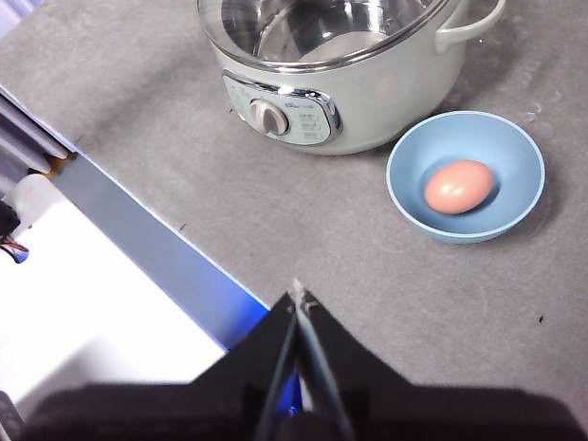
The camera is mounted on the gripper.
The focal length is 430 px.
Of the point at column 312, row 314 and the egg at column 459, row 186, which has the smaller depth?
The point at column 312, row 314.

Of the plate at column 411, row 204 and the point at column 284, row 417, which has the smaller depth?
The point at column 284, row 417.

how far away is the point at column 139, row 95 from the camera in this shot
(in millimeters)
565 millimeters.

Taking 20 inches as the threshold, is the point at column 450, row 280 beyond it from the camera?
Nope.

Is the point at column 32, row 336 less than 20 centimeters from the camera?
Nope.

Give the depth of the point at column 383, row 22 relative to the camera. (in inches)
18.4 inches.

